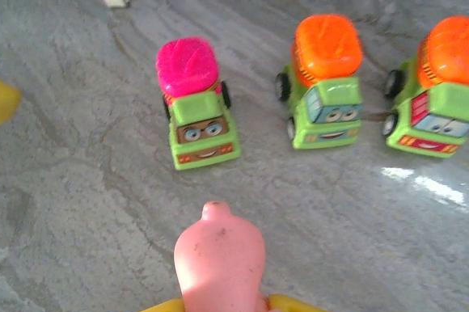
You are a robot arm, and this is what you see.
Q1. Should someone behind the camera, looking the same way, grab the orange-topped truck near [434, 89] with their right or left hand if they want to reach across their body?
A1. left

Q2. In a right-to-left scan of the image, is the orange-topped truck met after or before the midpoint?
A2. before

